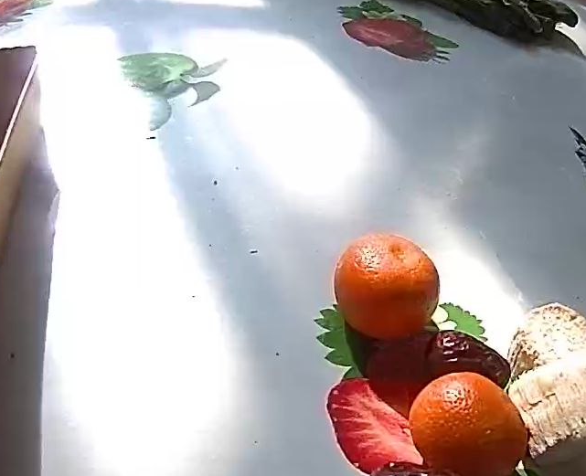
Let me know whether the surface at (45, 146) is farther from the camera than 20 in. (yes/no)
Answer: No.
Let me know whether the orange seen at (467, 428) is farther from the camera than 10 in. (yes/no)
Answer: No.
Let me know whether the pale cut chunk seen at (571, 408) is farther from the camera than 8 in. (yes/no)
Answer: No.
Let me know whether the surface at (145, 73) is farther from the camera than 7 in. (yes/no)
Answer: Yes.
Let me know whether the surface at (381, 343) is farther from the camera than 4 in. (yes/no)
Answer: Yes.
Let me know whether the surface at (318, 415) is farther from the camera than 3 in. (yes/no)
Answer: Yes.
